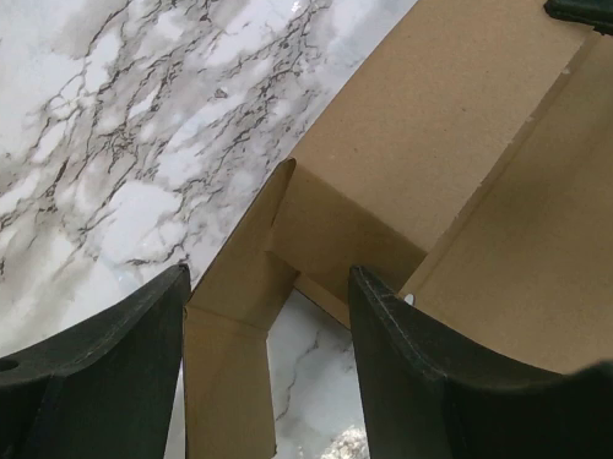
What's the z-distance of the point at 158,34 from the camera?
239 mm.
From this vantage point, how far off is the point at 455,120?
138 mm.
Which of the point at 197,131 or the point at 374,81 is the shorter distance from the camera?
The point at 374,81.
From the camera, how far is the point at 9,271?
218 mm.
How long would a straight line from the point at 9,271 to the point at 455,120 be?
204 mm.
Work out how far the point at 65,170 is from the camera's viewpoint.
226 mm.
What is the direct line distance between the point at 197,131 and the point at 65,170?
66 mm.
